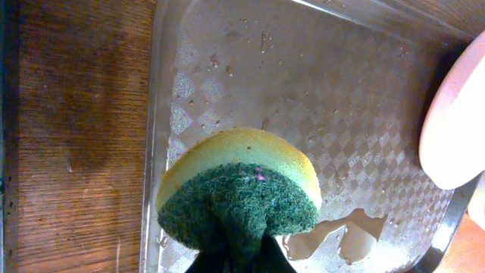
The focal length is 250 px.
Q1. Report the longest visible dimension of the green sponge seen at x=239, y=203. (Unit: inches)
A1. About 2 in.

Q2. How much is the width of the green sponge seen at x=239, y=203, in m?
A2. About 0.03 m.

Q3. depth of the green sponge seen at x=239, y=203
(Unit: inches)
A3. About 3 in.

